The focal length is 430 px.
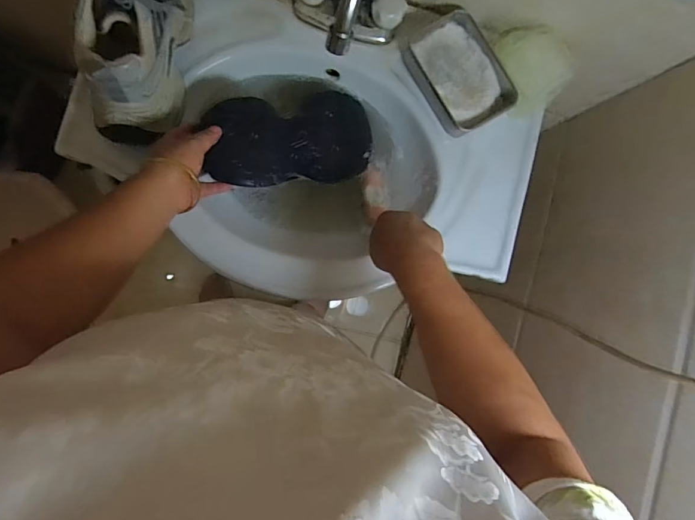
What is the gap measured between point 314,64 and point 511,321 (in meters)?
0.559

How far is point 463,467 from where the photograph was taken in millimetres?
200

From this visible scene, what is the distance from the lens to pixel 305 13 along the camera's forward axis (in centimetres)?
56.1

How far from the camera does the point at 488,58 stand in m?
0.578

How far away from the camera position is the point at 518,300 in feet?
2.537

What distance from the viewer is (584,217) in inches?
27.64

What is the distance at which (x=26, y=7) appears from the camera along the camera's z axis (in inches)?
30.64

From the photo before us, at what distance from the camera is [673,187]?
1.834 ft

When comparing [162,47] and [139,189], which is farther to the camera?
[162,47]

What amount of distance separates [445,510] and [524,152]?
534 mm

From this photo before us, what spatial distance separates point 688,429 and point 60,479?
55.0 cm

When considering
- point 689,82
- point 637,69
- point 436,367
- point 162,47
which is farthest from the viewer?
point 637,69

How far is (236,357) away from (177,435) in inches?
2.41

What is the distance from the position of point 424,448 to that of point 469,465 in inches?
1.00

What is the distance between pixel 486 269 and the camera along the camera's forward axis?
0.584 metres

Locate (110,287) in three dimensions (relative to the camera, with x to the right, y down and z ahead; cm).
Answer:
(-19.6, 2.2, 34.0)

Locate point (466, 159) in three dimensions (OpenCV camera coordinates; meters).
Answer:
(0.161, -0.138, 0.593)

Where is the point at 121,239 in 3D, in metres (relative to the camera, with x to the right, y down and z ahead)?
(-0.191, -0.017, 0.348)

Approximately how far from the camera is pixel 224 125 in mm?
487

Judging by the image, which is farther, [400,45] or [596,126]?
[596,126]

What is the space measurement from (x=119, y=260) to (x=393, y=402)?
0.258 meters

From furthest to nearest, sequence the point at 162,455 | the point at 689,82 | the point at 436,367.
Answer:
the point at 689,82
the point at 436,367
the point at 162,455

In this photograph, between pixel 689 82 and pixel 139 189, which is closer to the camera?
pixel 139 189
